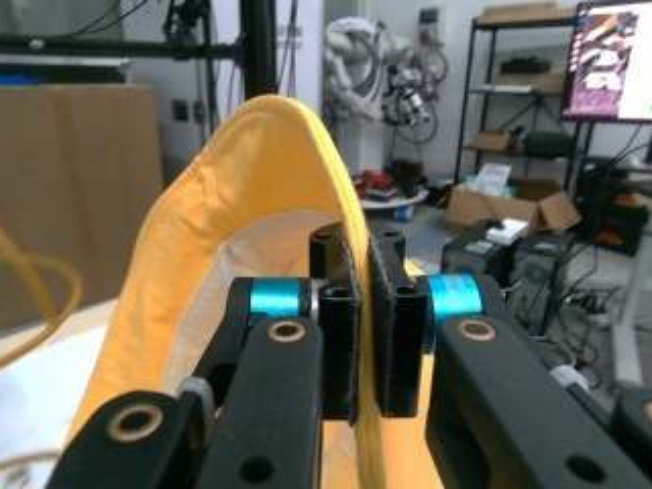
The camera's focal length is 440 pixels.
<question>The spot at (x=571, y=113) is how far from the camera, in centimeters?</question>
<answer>~151.2cm.</answer>
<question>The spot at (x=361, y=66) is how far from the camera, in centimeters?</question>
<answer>~293.6cm.</answer>
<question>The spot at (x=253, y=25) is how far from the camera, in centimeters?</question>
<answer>~128.4cm.</answer>
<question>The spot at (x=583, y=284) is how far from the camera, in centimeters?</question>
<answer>~213.1cm.</answer>
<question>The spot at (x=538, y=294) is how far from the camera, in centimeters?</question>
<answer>~164.3cm.</answer>
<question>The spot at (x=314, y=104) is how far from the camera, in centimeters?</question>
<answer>~250.0cm.</answer>
